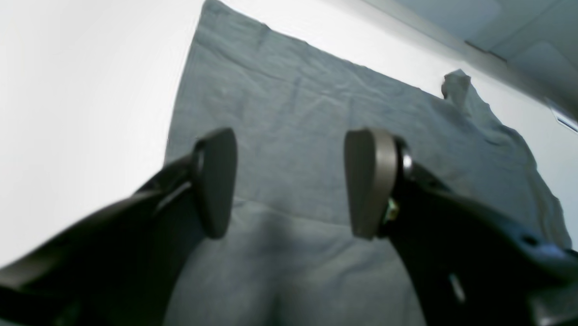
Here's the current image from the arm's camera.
<question>So how far away from us is the flat shirt near (297, 95) in this picture? [centimeters]</question>
<answer>28.6</answer>
<question>What is the Euclidean distance between the flat shirt near (297, 95) and point (209, 300)? [centimeters]</question>
<answer>20.7</answer>
<question>i need the depth for point (209, 300)
[centimeters]</question>
<answer>17.9</answer>
